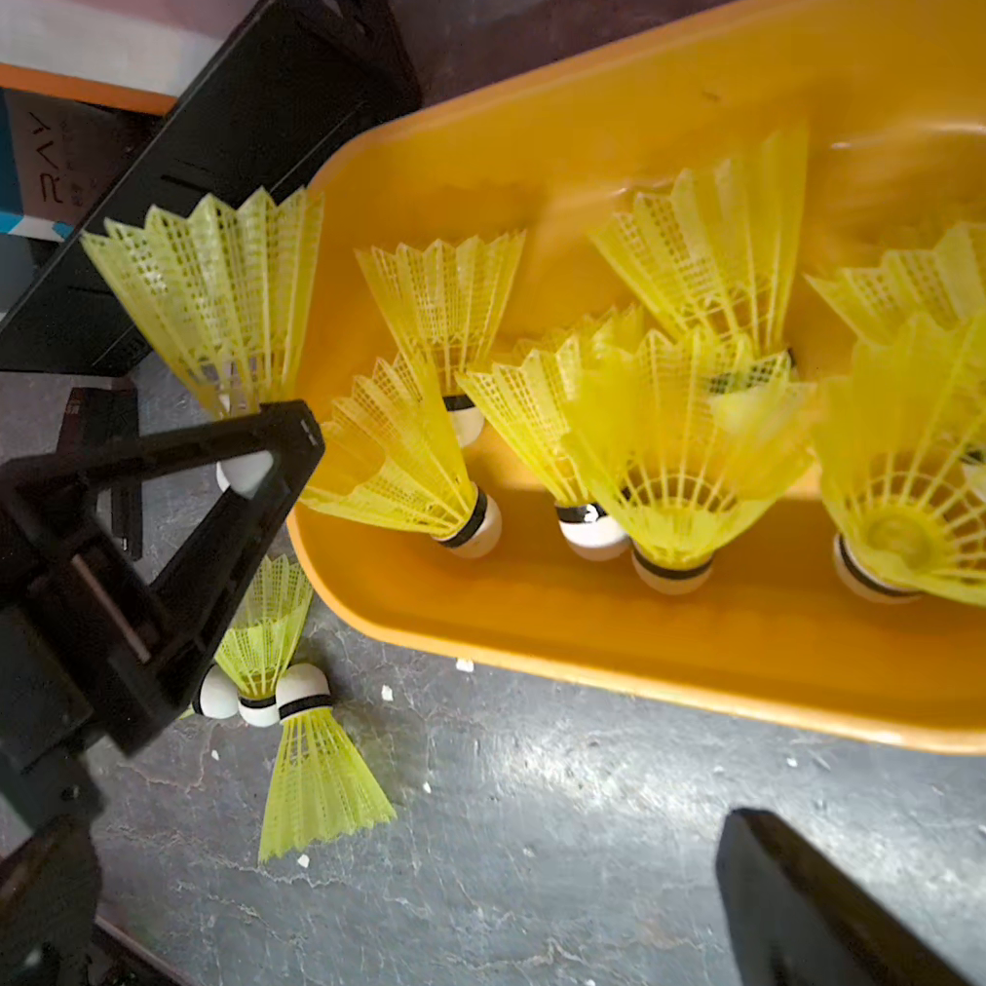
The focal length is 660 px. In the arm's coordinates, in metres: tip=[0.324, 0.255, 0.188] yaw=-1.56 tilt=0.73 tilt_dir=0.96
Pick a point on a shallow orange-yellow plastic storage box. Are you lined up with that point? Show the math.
Shallow orange-yellow plastic storage box: at (978, 57)
Where the gripper would land, going straight down: (665, 631)
Gap right in the image ≈ 0.068 m
Gap up in the image ≈ 0.142 m
Image right, in the arm's axes = (cos(yaw), sin(yaw)) = (cos(-1.56), sin(-1.56)) = (0.011, -1.000)
Image up, in the arm's axes = (-sin(yaw), cos(yaw)) = (1.000, 0.011)
Move = gap right * image right + gap up * image up = 0.068 * (0.011, -1.000) + 0.142 * (1.000, 0.011) = (0.143, -0.066) m
New position = tip + move = (0.324, 0.255) + (0.143, -0.066) = (0.467, 0.189) m
Distance to move = sqrt(0.143^2 + (-0.066)^2) = 0.157 m
Lined up (within 0.02 m)? 0.157 >= 0.02, so no
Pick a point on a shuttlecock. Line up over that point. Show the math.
Shuttlecock: at (439, 288)
Where the gripper would land, going straight down: (665, 631)
Gap right in the image ≈ -0.073 m
Gap up in the image ≈ 0.104 m
Image right, in the arm's axes = (cos(yaw), sin(yaw)) = (cos(-1.56), sin(-1.56)) = (0.011, -1.000)
Image up, in the arm's axes = (-sin(yaw), cos(yaw)) = (1.000, 0.011)
Move = gap right * image right + gap up * image up = -0.073 * (0.011, -1.000) + 0.104 * (1.000, 0.011) = (0.103, 0.074) m
New position = tip + move = (0.324, 0.255) + (0.103, 0.074) = (0.427, 0.329) m
Distance to move = sqrt(0.103^2 + 0.074^2) = 0.127 m
Lined up before the move (within 0.02 m)? 0.127 >= 0.02, so no
